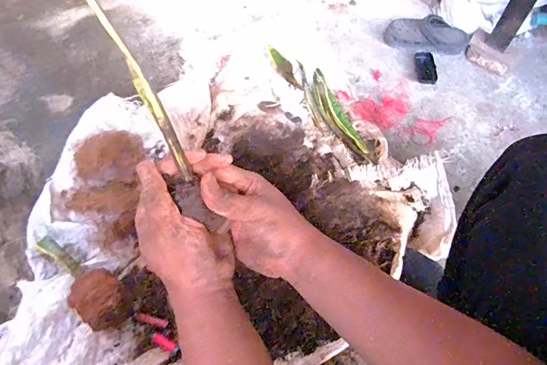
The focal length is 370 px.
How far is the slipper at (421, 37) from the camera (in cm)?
105.9
